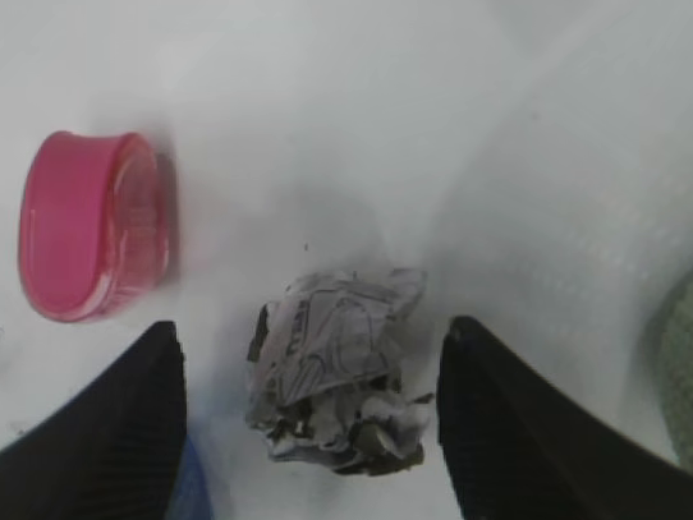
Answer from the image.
Input: Specify the displacement of the fingertips to the crumpled paper seen at (338, 371), resolved along the gripper's left-right, up-down and forward-back axes.
Output: Getting the fingertips onto the crumpled paper seen at (338, 371) requires moving 6 millimetres right, 6 millimetres down and 3 millimetres back.
